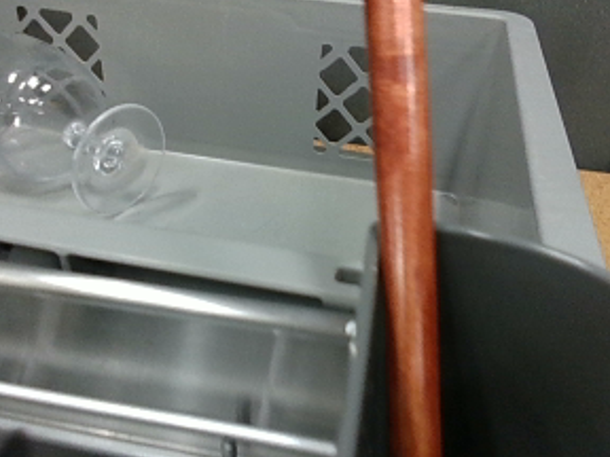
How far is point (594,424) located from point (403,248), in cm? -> 4.6
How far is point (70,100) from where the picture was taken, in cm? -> 40.0
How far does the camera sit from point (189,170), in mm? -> 446
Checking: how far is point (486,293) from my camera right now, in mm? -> 122
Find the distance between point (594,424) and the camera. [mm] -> 115
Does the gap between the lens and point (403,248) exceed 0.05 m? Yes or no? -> yes
